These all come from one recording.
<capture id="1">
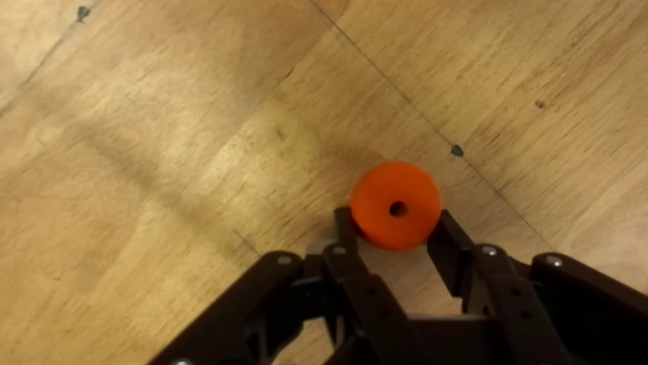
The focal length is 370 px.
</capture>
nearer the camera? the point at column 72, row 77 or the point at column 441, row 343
point at column 441, row 343
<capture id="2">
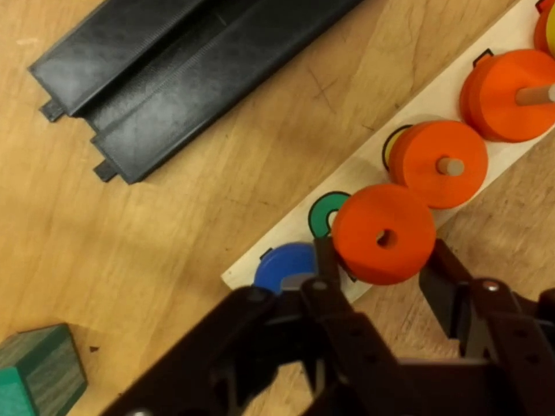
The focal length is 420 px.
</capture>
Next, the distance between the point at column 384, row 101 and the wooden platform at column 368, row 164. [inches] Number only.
1.3
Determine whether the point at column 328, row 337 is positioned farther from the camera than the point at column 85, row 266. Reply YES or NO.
NO
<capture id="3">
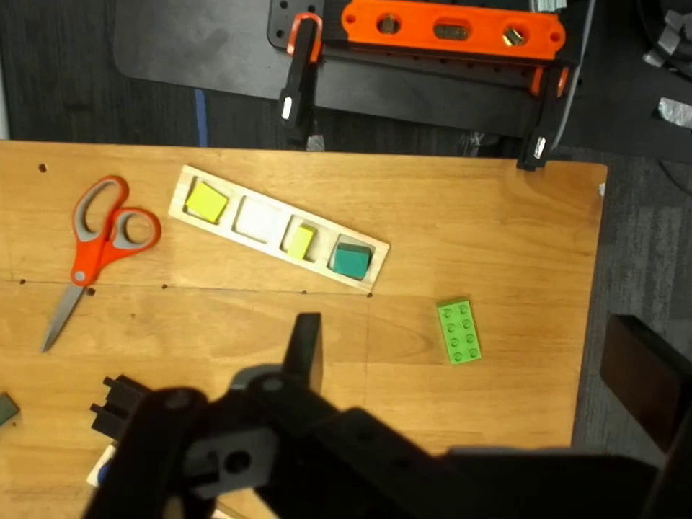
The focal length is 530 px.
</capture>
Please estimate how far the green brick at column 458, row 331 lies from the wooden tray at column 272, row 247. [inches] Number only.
8.1
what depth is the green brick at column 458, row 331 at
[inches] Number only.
20.9
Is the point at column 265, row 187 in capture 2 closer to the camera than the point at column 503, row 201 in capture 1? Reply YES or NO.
NO
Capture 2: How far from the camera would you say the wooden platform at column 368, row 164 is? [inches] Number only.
7.4
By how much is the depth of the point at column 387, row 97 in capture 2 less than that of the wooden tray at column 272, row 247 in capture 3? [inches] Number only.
13.3
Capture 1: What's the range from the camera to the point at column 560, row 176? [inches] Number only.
6.7
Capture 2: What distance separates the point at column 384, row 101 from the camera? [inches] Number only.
7.6
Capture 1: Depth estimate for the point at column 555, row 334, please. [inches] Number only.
3.2
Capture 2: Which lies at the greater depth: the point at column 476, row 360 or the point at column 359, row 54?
point at column 359, row 54
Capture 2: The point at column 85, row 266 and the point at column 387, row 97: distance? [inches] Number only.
6.5
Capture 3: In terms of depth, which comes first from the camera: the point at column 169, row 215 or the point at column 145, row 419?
point at column 145, row 419
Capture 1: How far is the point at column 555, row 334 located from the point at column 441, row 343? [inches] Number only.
1.0
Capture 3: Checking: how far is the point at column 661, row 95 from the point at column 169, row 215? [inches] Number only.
19.2
